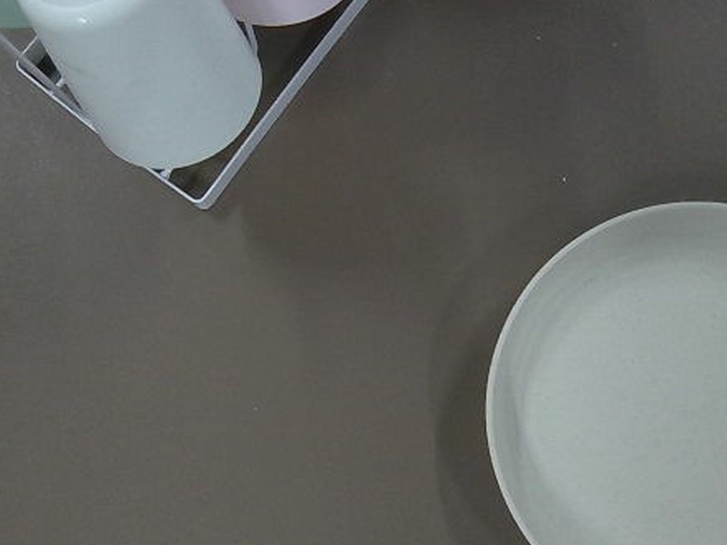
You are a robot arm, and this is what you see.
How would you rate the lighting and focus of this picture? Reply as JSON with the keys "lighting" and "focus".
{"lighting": "dim and soft", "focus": "fairly sharp"}
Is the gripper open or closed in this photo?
No gripper fingers are visible, so it can't be told from this photo.
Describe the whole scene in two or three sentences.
A plain, dark grey-brown surface is seen from above. A pale round dish is partly in view at the lower right, and a white wire rack at the upper left holds a pale, upside-down cup-like item, with bits of pink and green items at the top edge.
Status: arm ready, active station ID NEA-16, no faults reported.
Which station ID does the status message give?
The active station ID is NEA-16.
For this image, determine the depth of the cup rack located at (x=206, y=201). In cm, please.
40.3 centimetres
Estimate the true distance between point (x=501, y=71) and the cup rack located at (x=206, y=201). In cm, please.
17.1 centimetres
